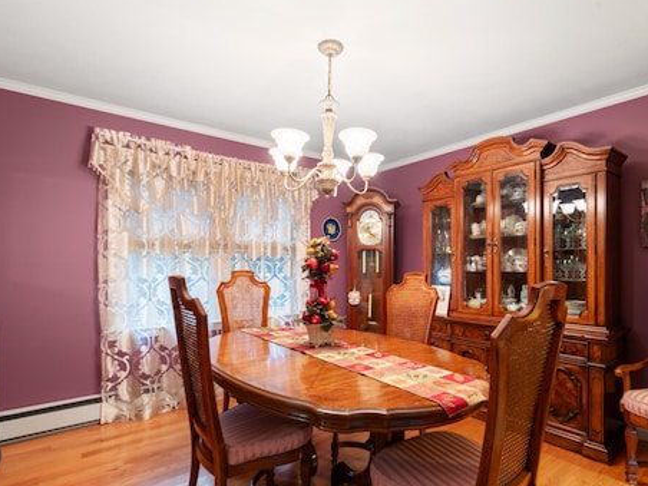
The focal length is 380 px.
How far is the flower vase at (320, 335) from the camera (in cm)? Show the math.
Edge pixels: (306, 329), (336, 329)
True span ≈ 16.2 cm
Span in the image = 336 − 306 = 30 px
Distance from the camera = focal length × true span ÷ span in the image = 380 × 16.2 ÷ 30 = 205.2 cm
